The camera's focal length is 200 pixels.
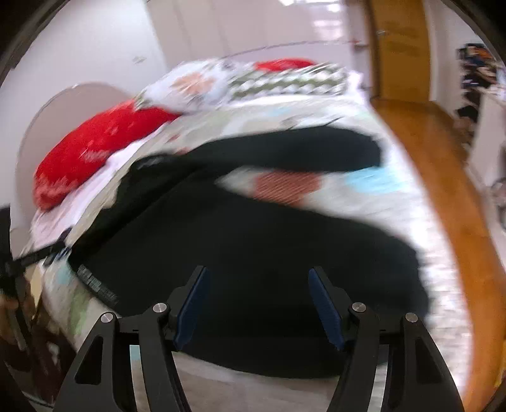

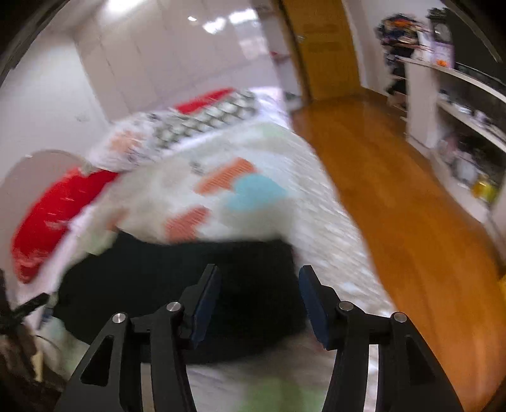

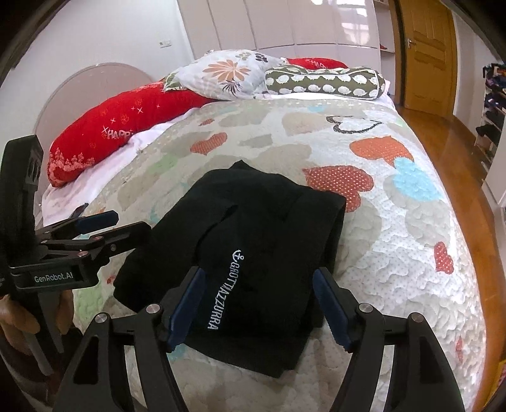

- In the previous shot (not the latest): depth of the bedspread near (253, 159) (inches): 15
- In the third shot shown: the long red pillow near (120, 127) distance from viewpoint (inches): 24
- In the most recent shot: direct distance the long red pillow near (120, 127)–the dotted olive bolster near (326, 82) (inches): 32
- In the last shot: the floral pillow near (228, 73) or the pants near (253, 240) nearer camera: pants
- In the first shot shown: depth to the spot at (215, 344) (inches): 6
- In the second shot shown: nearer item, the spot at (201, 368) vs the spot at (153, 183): spot at (201, 368)
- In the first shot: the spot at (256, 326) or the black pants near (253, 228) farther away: black pants near (253, 228)
